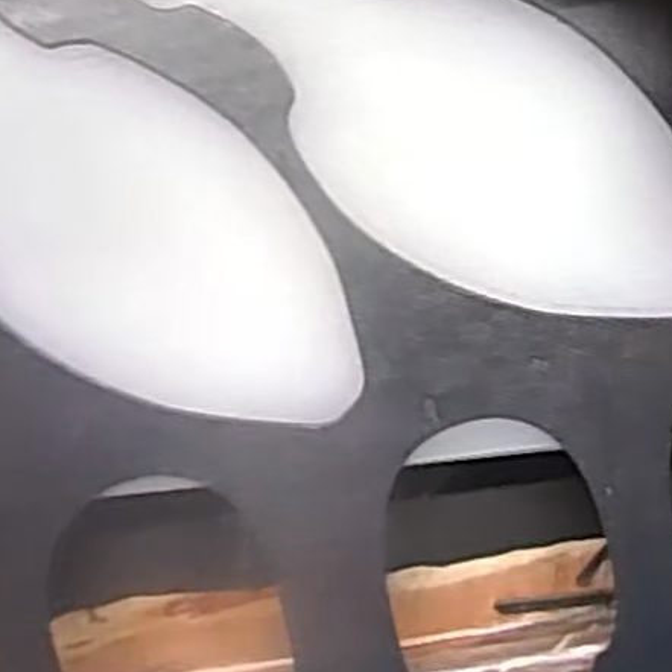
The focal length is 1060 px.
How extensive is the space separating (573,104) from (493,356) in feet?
0.306

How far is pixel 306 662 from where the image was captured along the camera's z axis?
1.251 ft

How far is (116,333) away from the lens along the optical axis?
372mm

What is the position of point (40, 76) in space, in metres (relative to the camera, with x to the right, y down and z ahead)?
(-0.100, -0.089, 0.369)

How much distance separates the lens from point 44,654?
395 mm

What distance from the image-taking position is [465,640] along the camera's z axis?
427 millimetres

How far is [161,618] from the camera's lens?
435 mm

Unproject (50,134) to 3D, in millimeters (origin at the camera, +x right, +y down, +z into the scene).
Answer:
(-95, -69, 369)

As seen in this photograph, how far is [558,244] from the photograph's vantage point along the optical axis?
365mm

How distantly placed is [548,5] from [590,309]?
0.356ft

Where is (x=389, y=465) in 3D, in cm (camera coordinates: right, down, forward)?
(1.9, 4.4, 37.3)

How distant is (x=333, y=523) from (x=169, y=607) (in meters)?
0.093

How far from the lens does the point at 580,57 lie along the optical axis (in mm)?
356

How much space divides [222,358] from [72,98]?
0.335ft

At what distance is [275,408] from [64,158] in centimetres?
11.0

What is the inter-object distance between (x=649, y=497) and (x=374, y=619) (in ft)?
0.338

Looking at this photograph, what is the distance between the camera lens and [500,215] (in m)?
0.367

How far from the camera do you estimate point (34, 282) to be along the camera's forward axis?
1.215 ft
